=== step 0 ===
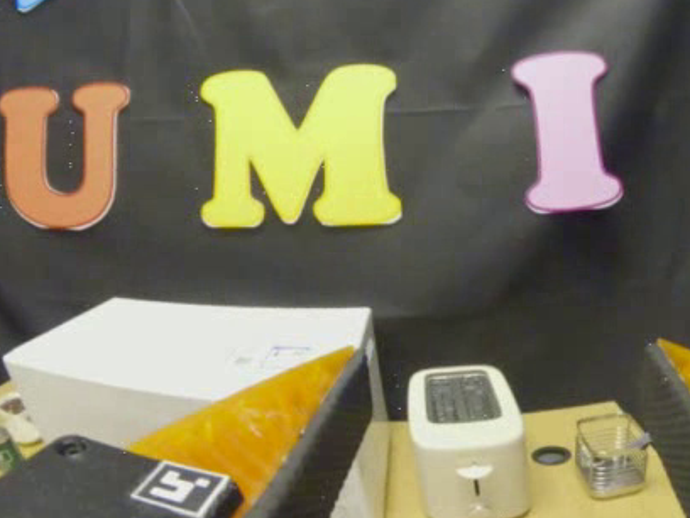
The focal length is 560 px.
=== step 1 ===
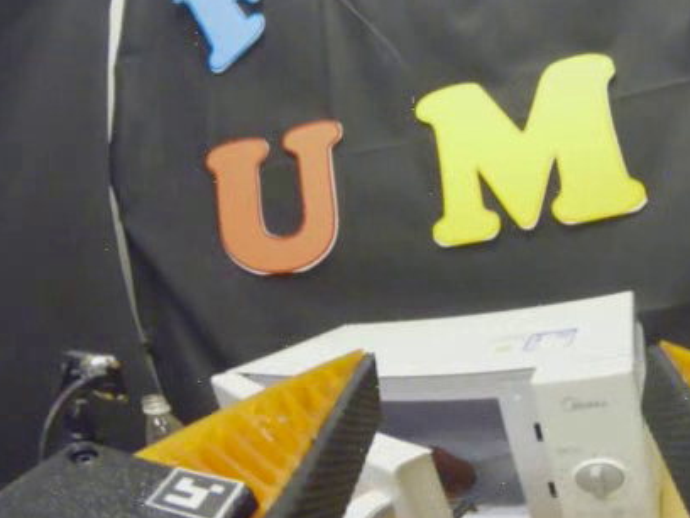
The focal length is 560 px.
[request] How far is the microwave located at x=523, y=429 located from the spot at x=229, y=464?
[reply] 15.6 inches
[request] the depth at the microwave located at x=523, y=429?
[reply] 17.3 inches
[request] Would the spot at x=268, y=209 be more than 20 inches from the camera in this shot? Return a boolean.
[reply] true
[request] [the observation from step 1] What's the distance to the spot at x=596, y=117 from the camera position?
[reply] 30.7 inches
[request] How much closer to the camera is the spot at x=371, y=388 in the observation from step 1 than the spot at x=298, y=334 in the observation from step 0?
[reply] 22.3 inches
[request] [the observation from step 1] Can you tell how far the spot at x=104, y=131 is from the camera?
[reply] 47.9 inches
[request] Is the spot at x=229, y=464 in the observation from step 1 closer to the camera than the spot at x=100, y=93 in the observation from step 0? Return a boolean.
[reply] true
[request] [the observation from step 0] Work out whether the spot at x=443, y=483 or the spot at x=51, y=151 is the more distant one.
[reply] the spot at x=51, y=151
